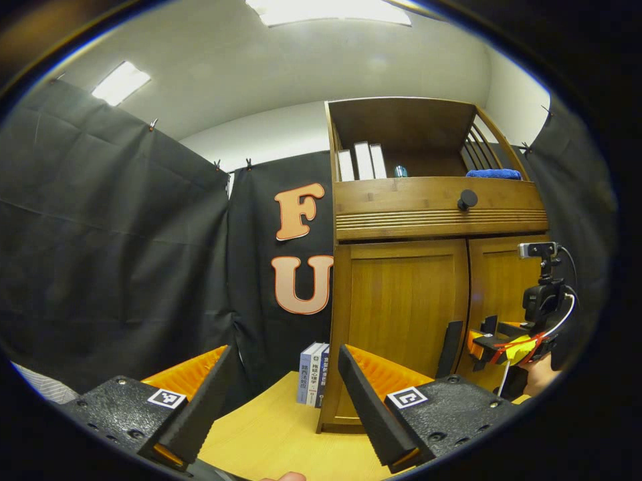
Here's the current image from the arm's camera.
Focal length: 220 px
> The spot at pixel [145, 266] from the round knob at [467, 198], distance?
That's roughly 98.0 centimeters.
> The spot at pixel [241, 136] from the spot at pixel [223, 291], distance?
That's roughly 198.1 centimeters.
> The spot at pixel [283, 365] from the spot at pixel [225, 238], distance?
That's roughly 85.2 centimeters.
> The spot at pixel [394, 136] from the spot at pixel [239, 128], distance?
That's roughly 208.1 centimeters.
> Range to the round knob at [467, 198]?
Around 35.0 centimeters.
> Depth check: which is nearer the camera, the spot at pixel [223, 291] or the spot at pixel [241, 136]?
The spot at pixel [223, 291].
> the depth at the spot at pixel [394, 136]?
The spot at pixel [394, 136] sits about 74.4 centimeters away.
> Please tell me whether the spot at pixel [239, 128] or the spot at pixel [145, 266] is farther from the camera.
That would be the spot at pixel [239, 128].
